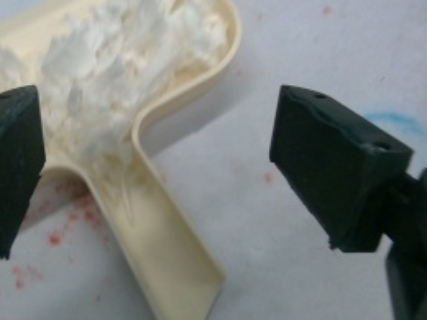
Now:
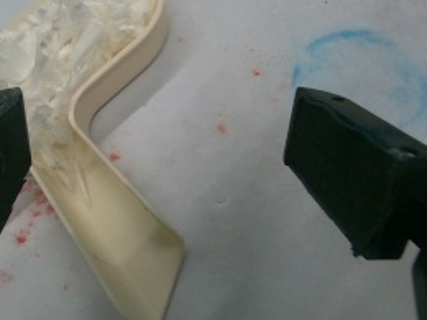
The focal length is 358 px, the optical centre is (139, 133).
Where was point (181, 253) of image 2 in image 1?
[217, 291]
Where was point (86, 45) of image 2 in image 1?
[160, 64]
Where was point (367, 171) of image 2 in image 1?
on the gripper
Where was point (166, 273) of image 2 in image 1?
[199, 305]
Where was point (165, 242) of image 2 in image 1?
[201, 275]
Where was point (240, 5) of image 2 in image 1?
[303, 56]
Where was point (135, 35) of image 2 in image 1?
[209, 66]
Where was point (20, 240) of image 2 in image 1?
[53, 240]
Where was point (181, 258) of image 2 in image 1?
[215, 294]
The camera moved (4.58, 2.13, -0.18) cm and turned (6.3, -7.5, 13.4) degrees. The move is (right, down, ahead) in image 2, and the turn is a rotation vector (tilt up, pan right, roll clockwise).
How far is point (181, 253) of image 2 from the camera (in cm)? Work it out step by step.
Match in image 1: (217, 291)
Lens distortion: small
Without the rotation = (217, 291) rotated by (-6.3, 7.5, -13.4) degrees = (317, 318)
Disparity in x = 317 - 181 = 136 px
Pixels from centre = 317 - 139 = 178 px
Depth = (focal length · move right - pixels from centre · move ahead) / disparity = (358 · 4.58 - 178 · (-0.18)) / 136 = (1639.64 - (-32.04)) / 136 = 1671.68 / 136 = 12.3 cm
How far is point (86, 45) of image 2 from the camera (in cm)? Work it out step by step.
Match in image 1: (160, 64)
Lens distortion: small
Without the rotation = (160, 64) rotated by (-6.3, 7.5, -13.4) degrees = (194, 95)
Disparity in x = 194 - 86 = 108 px
Pixels from centre = 194 - 139 = 55 px
Depth = (focal length · move right - pixels from centre · move ahead) / disparity = (358 · 4.58 - 55 · (-0.18)) / 108 = (1639.64 - (-9.9)) / 108 = 1649.54 / 108 = 15.3 cm
